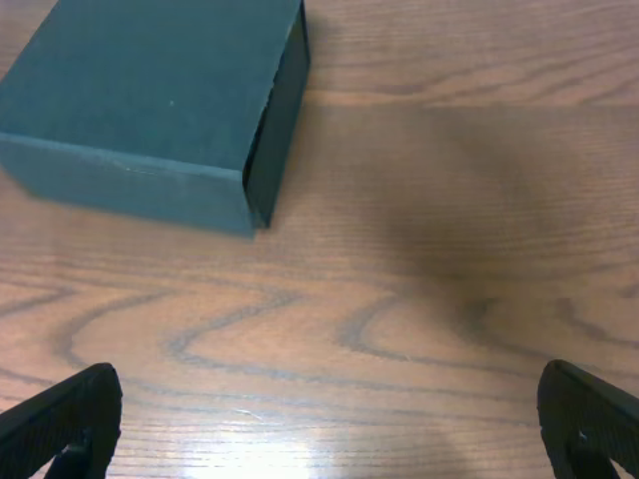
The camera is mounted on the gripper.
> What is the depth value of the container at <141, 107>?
12.1 in
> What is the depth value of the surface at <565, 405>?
3.3 in
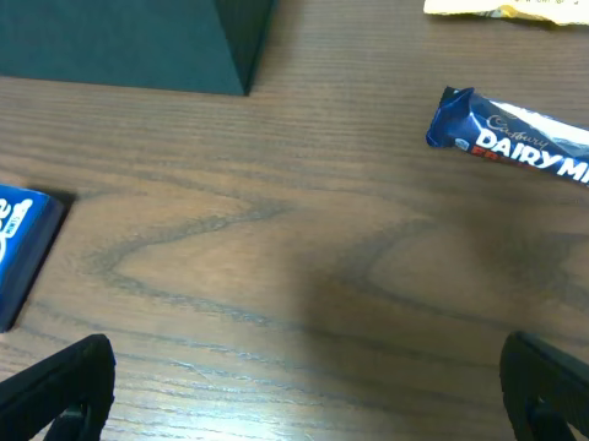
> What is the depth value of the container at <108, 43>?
8.8 in
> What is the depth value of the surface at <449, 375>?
7.3 in
